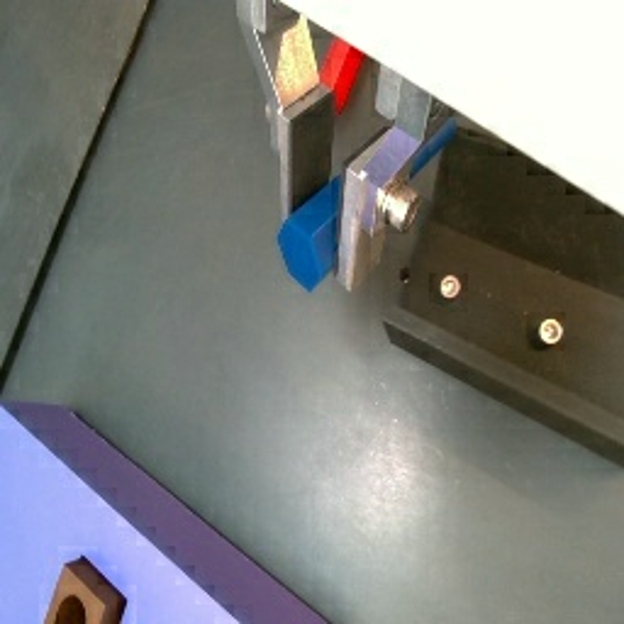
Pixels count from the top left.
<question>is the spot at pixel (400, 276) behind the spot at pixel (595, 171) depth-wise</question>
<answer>Yes.</answer>
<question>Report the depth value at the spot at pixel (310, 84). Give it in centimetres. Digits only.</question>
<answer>13.4</answer>
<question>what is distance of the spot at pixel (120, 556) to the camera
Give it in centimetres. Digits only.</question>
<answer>18.8</answer>
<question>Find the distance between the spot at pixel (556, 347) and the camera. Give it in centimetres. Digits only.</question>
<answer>19.0</answer>
